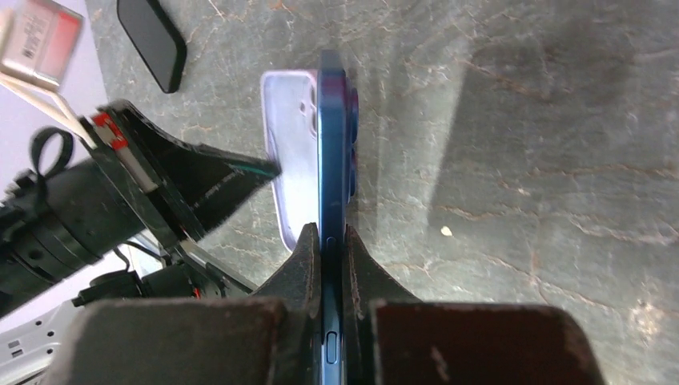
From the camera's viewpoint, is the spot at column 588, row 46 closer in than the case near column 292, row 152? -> Yes
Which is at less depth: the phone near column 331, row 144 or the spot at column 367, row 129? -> phone near column 331, row 144
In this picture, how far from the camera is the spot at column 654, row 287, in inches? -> 6.3
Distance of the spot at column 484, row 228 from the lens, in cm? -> 20.9
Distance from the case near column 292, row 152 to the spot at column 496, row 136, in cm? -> 15.0
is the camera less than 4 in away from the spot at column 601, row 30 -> No
